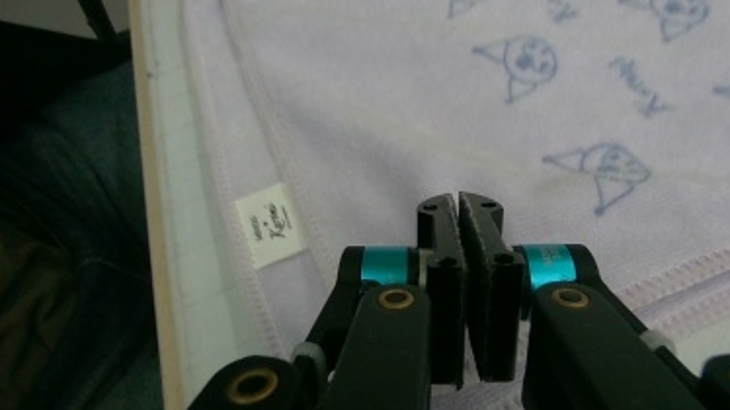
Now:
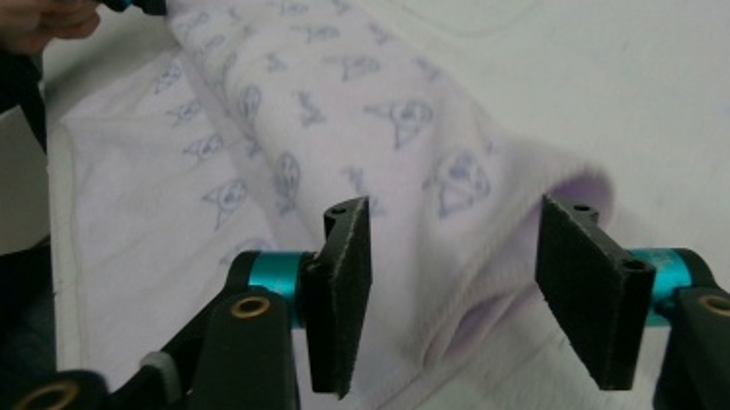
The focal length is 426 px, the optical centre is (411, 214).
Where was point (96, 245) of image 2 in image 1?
[223, 36]
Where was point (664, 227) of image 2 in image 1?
out of view
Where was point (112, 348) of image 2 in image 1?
[256, 155]
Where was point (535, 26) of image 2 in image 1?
out of view
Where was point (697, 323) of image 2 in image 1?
on the gripper
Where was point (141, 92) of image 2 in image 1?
out of view
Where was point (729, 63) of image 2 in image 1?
out of view
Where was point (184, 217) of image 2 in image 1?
[356, 29]
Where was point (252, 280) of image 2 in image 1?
on the gripper
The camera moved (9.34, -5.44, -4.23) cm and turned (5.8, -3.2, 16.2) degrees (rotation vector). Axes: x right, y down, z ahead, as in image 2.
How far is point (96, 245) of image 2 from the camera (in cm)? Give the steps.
Match in image 1: (223, 36)
Lens distortion: small
With the camera's turn undone = (223, 36) rotated by (-5.8, 3.2, -16.2) degrees = (222, 140)
Disparity in x = 222 − 96 = 126 px
Pixels from centre = 222 − 411 = -189 px
Depth = (focal length × move right − pixels from centre × move ahead) / disparity = (426 × 9.34 − (-189) × (-4.23)) / 126 = (3978.84 − 799.47) / 126 = 3179.37 / 126 = 25.2 cm
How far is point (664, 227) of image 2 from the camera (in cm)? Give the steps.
Match in image 1: out of view, so can't triangulate
Depth by eye ≈ 14.8 cm
